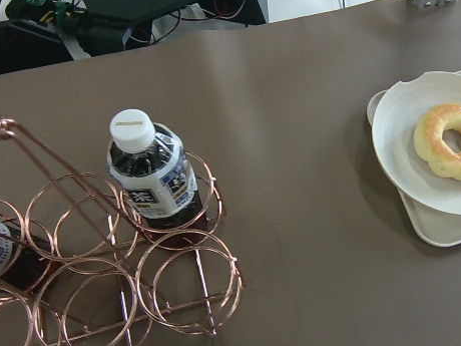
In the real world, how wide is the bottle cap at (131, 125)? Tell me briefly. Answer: Width-wise, the bottle cap at (131, 125) comes in at 30 mm.
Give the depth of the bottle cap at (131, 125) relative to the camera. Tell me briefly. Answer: The camera sees the bottle cap at (131, 125) at a depth of 350 mm.
